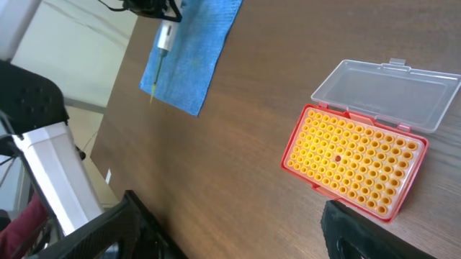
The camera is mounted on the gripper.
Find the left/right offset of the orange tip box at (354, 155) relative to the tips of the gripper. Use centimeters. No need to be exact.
13 centimeters to the right

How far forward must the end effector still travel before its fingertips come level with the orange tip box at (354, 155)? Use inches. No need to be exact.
5 inches

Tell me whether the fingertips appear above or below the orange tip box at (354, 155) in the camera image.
below

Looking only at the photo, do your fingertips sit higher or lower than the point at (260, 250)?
higher

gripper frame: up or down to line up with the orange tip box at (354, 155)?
down

